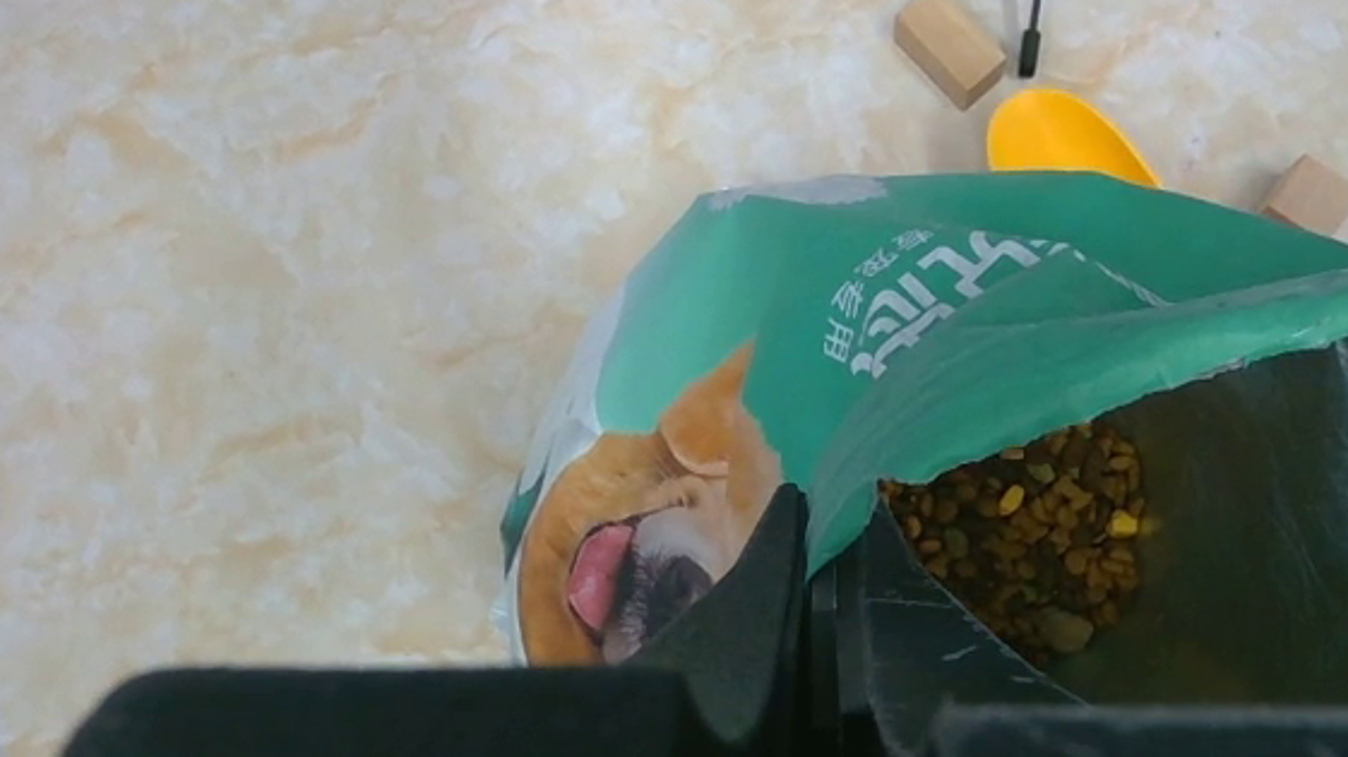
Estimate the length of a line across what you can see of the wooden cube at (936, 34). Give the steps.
Actual span ≈ 5.4 cm
Opposite edges: (907, 5), (989, 86)
Span in the image = √((989 − 907)² + (86 − 5)²) = 115 px
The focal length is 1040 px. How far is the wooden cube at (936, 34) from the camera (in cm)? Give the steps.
Depth = focal length × actual span / span in the image = 1040 × 5.4 / 115 = 48.8 cm
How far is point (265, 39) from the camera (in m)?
0.52
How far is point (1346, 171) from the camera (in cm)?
48.1
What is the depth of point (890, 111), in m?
0.50
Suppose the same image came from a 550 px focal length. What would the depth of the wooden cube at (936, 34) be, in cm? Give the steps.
Depth = focal length × actual span / span in the image = 550 × 5.4 / 115 = 25.8 cm
